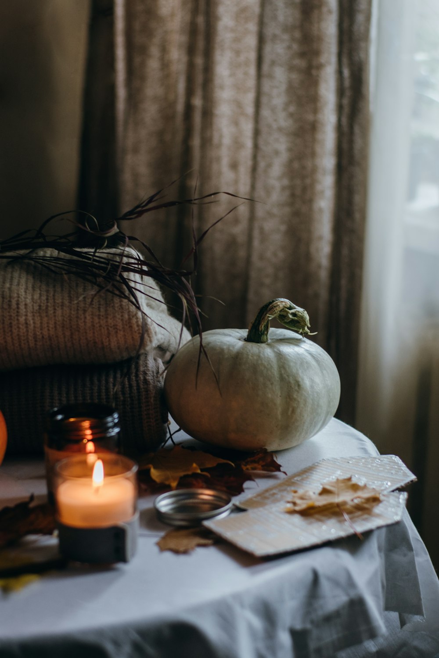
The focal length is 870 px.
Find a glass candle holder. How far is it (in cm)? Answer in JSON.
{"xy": [97, 506], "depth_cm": 71.5}
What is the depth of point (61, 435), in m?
0.80
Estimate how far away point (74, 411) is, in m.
0.83
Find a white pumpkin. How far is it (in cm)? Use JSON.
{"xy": [254, 384], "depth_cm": 91.6}
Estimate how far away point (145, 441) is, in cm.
95.9
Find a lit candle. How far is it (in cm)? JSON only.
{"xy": [95, 499], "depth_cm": 71.9}
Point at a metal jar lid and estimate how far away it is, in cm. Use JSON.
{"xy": [192, 506], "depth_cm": 81.5}
